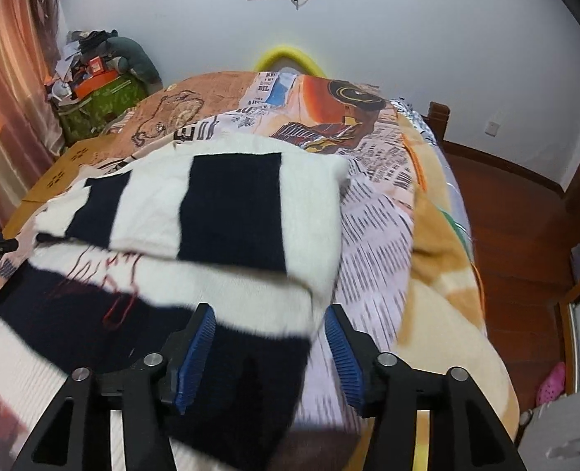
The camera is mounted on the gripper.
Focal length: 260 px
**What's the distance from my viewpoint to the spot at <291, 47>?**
1.111 m.

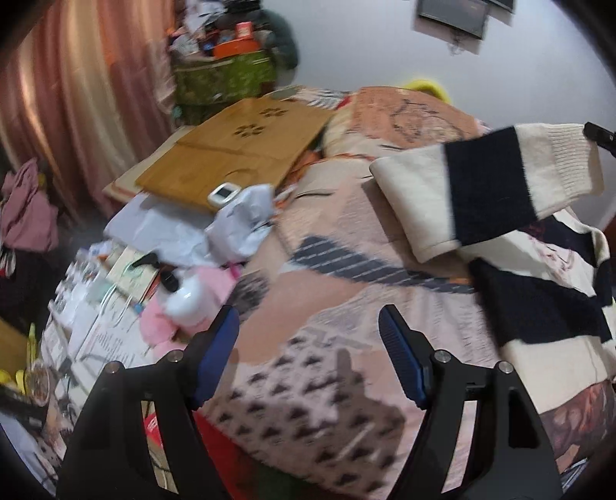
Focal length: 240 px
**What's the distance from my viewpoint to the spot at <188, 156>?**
0.470 m.

